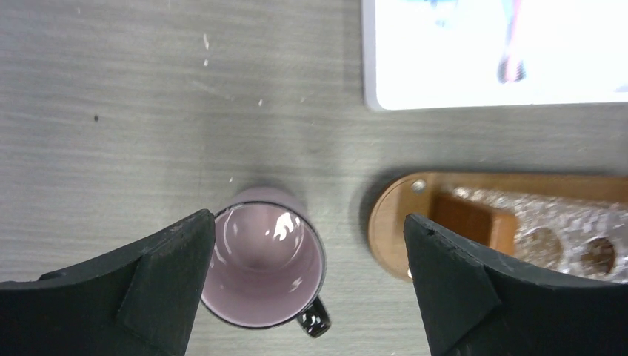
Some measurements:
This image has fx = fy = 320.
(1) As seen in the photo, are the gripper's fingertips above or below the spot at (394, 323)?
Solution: above
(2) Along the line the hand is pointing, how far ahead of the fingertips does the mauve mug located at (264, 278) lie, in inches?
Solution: 1.1 inches
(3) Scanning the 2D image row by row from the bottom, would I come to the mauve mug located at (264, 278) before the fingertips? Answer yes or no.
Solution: yes
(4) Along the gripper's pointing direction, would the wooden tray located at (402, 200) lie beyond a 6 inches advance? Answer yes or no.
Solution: no
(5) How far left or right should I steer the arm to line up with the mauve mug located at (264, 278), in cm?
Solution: 3.9 centimeters to the left
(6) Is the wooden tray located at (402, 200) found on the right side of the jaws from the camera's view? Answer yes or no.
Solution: yes
